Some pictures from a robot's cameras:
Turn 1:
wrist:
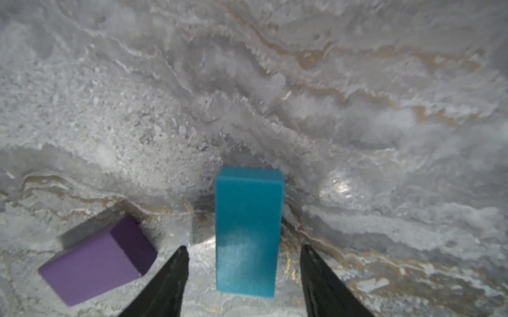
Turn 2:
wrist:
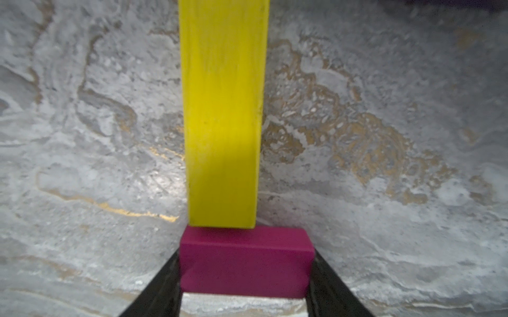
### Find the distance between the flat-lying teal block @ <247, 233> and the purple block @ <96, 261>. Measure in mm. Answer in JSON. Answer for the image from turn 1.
{"estimate_mm": 86}

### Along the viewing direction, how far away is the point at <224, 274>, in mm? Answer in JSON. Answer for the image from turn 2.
{"estimate_mm": 81}

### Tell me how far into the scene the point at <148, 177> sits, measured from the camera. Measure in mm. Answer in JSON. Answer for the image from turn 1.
{"estimate_mm": 98}

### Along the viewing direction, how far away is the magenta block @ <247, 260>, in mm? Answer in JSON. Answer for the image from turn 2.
{"estimate_mm": 80}

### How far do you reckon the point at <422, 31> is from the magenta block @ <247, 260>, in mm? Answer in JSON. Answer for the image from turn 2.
{"estimate_mm": 115}

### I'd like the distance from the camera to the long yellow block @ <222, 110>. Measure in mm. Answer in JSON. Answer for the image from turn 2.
{"estimate_mm": 65}

